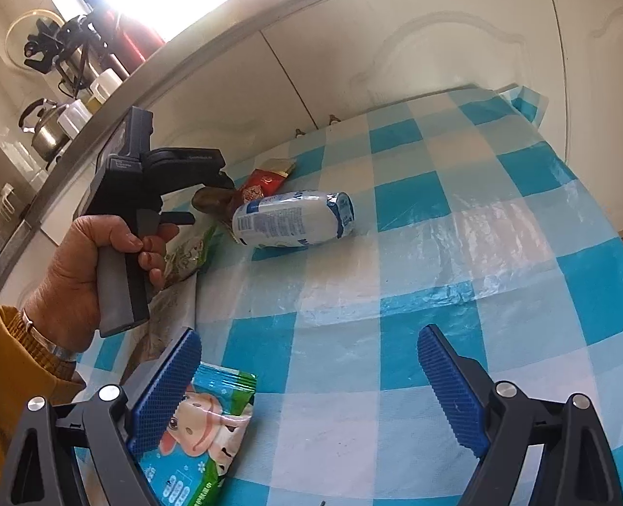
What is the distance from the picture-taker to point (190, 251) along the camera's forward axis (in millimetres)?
275

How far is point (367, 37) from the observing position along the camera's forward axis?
28.6cm

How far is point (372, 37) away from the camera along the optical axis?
11.20 inches

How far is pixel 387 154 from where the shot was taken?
0.888 feet

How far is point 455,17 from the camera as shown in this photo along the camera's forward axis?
0.798ft

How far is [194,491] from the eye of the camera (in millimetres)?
118

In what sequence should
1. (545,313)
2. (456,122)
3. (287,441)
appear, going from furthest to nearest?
(456,122) > (287,441) > (545,313)

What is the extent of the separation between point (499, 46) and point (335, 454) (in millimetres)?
456

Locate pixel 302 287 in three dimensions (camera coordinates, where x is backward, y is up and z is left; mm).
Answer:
(-207, -24, 6)

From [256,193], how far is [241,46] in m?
0.204

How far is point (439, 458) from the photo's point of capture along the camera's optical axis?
0.326 ft

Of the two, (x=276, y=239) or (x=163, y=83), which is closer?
(x=276, y=239)

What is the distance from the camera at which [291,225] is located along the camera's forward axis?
0.679ft

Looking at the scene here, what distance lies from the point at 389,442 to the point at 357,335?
0.065 metres

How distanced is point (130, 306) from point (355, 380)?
0.504 ft

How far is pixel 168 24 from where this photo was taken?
61.4cm

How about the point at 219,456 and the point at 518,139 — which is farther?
the point at 518,139

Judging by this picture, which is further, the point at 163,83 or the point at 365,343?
the point at 163,83

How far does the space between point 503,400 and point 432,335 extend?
42 mm

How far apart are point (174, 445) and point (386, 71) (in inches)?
17.01

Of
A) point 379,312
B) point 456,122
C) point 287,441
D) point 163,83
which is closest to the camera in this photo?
point 287,441

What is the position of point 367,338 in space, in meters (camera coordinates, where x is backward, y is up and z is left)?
(-0.160, -0.048, -0.031)

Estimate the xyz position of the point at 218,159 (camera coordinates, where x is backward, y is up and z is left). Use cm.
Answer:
(-26.9, 9.0, 9.1)
